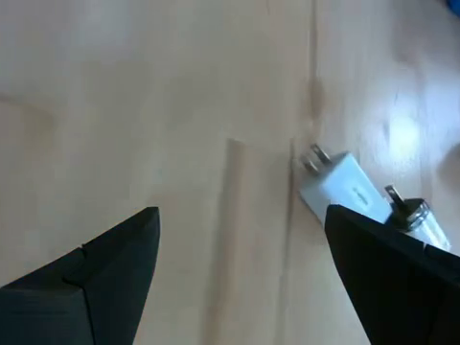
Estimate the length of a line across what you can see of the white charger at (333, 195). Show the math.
Physical span ~ 3.9 cm
Edges: (313, 211), (363, 172)
Span in the image = sqrt((363 - 313)**2 + (211 - 172)**2) = 63 px
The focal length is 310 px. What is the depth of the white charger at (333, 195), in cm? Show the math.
Distance from the camera = focal length * physical span / span in the image = 310 * 3.9 / 63 = 19.2 cm
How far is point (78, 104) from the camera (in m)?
0.157
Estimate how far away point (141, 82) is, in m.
0.173
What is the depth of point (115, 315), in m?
0.071
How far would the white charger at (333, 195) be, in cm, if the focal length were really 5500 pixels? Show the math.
Distance from the camera = focal length * physical span / span in the image = 5500 * 3.9 / 63 = 340.5 cm
